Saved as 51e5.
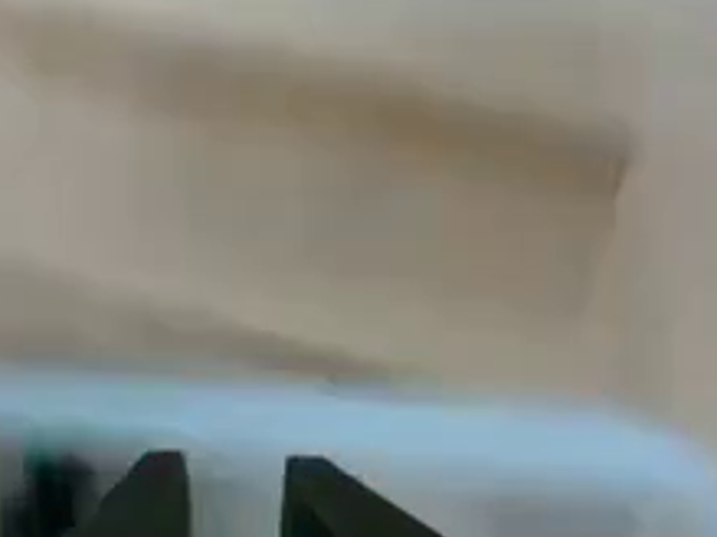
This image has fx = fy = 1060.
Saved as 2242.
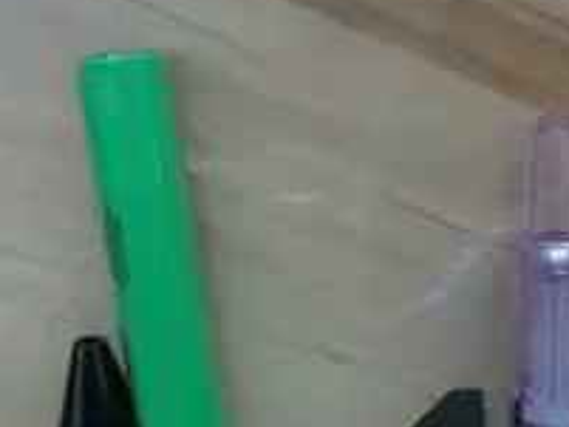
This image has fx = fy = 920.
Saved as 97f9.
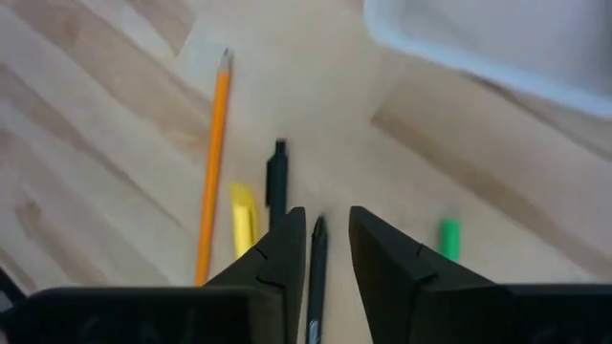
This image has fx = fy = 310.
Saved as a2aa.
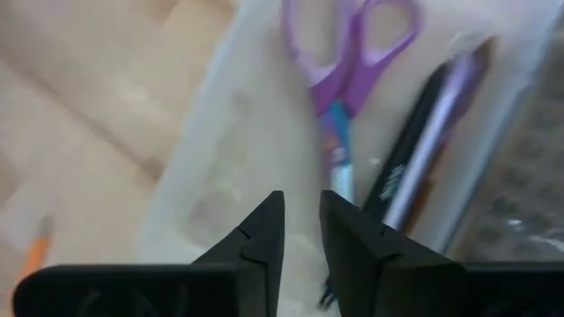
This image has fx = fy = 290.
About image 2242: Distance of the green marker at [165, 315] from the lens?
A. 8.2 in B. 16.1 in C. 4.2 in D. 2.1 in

C

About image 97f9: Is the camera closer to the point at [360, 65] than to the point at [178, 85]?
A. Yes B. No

A

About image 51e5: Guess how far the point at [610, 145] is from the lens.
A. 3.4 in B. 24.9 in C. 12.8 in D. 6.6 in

D

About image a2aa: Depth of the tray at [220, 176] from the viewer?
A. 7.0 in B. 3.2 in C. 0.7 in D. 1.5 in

A

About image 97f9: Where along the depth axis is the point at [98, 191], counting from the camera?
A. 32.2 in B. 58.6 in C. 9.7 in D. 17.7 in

C

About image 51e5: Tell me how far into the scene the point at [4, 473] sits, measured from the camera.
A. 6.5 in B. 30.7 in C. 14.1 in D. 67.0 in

A

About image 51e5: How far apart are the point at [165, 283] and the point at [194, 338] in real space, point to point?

0.4 in

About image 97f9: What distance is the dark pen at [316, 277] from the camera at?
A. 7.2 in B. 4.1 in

A

